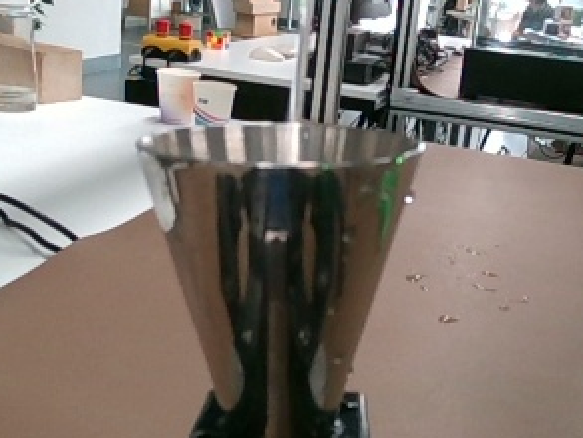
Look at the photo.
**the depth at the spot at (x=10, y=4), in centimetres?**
127.0 cm

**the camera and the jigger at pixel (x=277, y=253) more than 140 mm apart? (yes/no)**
no

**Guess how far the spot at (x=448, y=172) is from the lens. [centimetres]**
112.9 cm

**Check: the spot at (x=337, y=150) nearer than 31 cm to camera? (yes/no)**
yes

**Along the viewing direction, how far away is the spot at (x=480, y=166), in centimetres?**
119.0 cm

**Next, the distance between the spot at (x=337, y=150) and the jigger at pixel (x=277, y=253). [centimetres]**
3.4 cm

